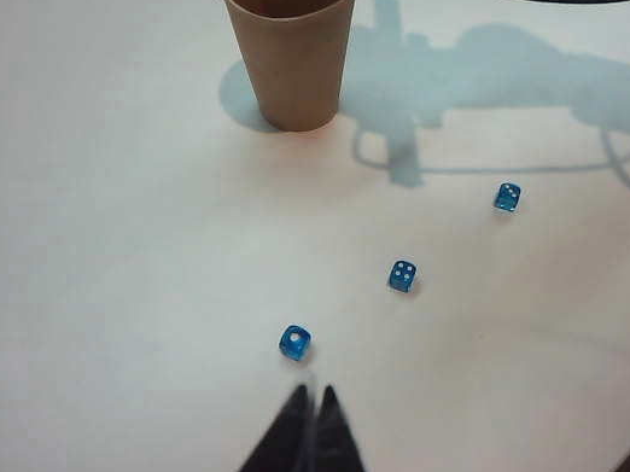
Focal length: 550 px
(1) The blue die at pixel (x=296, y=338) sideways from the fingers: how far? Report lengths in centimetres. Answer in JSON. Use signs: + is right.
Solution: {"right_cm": -2.5}
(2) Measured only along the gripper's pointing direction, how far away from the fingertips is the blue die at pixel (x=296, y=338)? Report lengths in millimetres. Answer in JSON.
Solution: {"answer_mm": 125}
